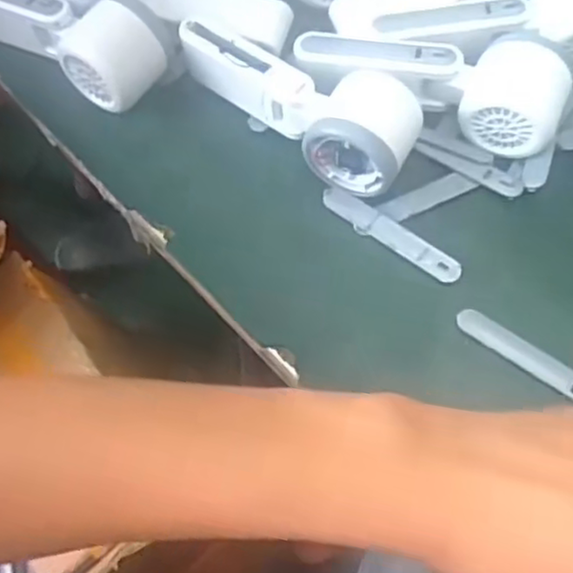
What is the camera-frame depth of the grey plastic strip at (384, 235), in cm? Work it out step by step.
Edges: (322, 194), (460, 277)
Physical size parallel to the image plane ≈ 9.7 cm
Apparent size = √((460 - 322)² + (277 - 194)²) = 161 px
Focal length ≈ 700 px
Depth = focal length · physical size / apparent size = 700 · 9.7 / 161 = 42.2 cm
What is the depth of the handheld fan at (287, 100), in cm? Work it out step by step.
Edges: (179, 36), (418, 137)
Physical size parallel to the image plane ≈ 16.1 cm
Apparent size = √((418 - 179)² + (137 - 36)²) = 259 px
Depth = focal length · physical size / apparent size = 700 · 16.1 / 259 = 43.5 cm
